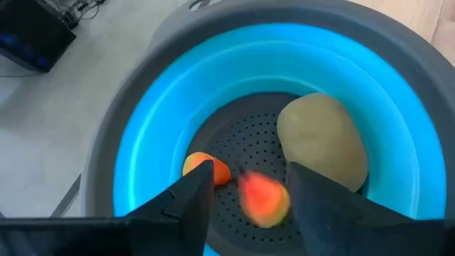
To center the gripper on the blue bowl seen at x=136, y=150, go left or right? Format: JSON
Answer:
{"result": "left"}
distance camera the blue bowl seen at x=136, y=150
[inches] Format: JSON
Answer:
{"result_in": 6.4}
